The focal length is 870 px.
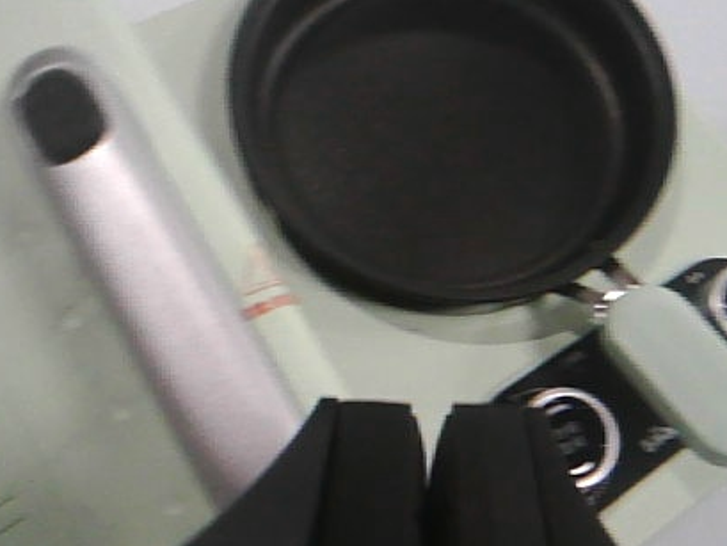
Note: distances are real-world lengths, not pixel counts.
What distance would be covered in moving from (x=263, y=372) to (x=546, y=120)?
8.06 inches

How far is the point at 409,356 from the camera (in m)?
0.298

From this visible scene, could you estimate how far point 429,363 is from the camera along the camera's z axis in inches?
11.71

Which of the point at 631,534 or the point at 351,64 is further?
the point at 351,64

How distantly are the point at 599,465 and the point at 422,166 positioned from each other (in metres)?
0.131

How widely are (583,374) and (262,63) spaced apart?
0.161 meters

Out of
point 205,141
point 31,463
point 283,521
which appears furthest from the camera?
point 205,141

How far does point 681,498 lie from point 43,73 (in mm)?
232

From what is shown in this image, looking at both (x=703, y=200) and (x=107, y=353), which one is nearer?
(x=107, y=353)

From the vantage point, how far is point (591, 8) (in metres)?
0.349

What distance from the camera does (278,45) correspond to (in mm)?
334

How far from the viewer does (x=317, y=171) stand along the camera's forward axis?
0.325 metres

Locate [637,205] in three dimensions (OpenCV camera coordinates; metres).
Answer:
(0.100, -0.025, 0.313)

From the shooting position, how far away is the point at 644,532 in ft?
0.928

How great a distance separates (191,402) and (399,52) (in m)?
0.210

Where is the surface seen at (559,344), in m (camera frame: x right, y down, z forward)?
(0.069, 0.025, 0.305)

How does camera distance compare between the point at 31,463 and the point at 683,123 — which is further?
the point at 683,123

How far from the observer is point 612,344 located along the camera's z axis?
10.71 inches

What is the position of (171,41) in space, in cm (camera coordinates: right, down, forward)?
(-7.2, -8.7, 33.6)

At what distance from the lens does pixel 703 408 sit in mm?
256

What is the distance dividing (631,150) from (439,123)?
0.076 metres

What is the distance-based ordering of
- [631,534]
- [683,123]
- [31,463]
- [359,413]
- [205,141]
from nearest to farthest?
1. [359,413]
2. [31,463]
3. [631,534]
4. [205,141]
5. [683,123]

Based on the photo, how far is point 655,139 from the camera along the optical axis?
0.326 meters
